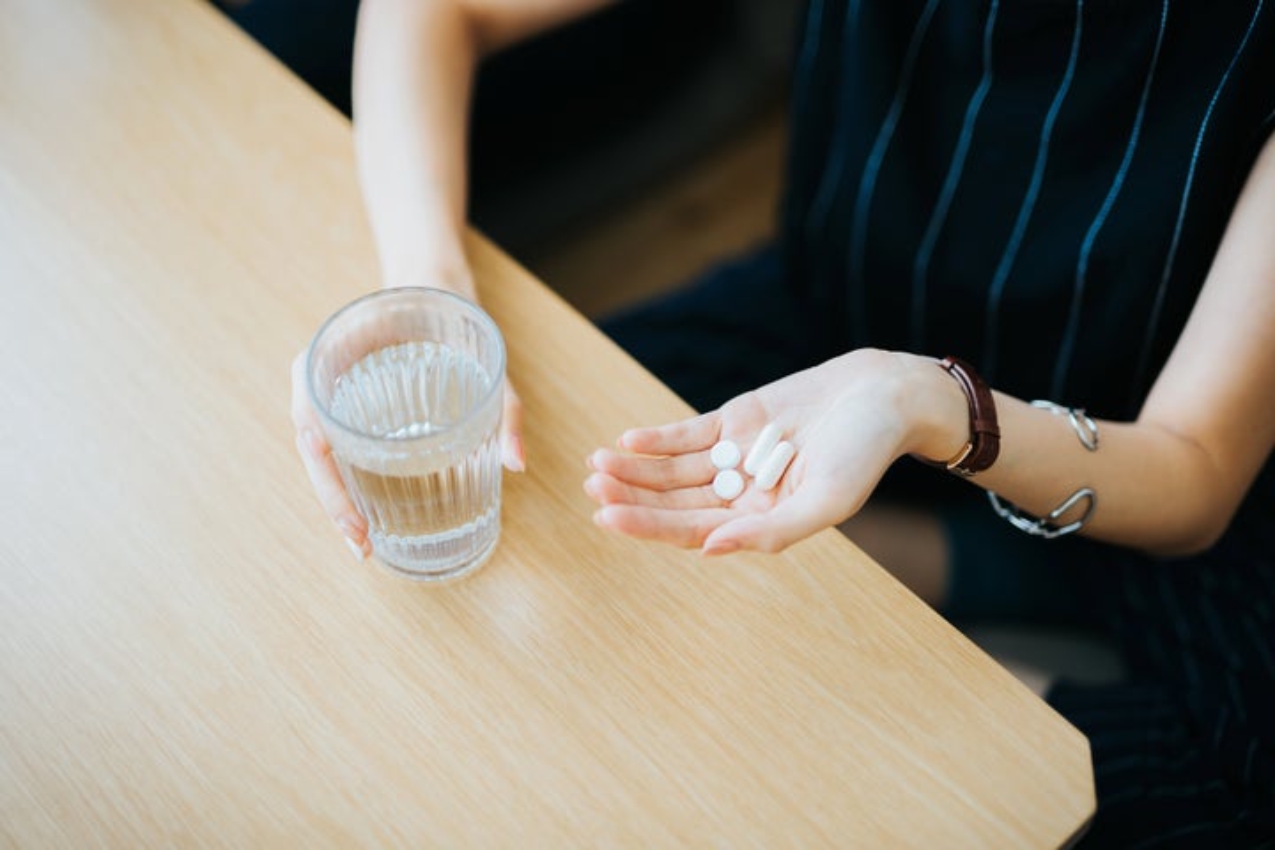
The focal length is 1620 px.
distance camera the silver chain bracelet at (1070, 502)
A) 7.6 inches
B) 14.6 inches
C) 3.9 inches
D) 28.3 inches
D
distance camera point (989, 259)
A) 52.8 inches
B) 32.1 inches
B
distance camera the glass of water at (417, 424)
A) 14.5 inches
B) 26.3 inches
B
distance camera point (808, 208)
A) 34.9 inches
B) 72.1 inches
A
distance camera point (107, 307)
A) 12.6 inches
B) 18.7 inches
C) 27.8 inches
C
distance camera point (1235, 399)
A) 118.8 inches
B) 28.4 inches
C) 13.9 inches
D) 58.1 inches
B
